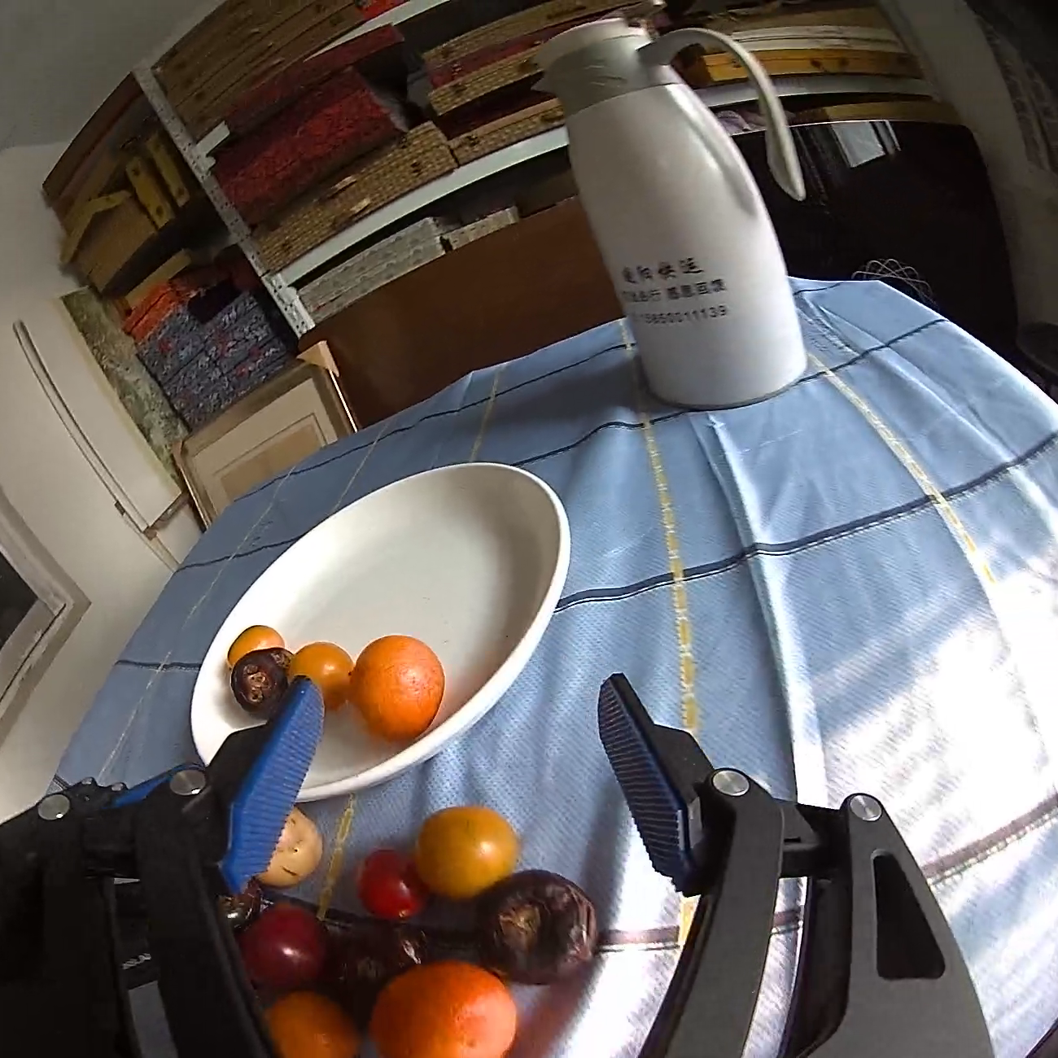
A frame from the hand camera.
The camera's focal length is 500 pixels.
- How wide is the orange at [398, 677] from the gripper's point of view in inches?
- Approximately 1.5 inches.
- How far is it from the orange at [398, 677] over to the oval white plate at [452, 556] in inches?
- Approximately 5.3 inches.
- Tell me: the small red tomato at [393, 890] or the oval white plate, which is nearer the camera?
- The small red tomato.
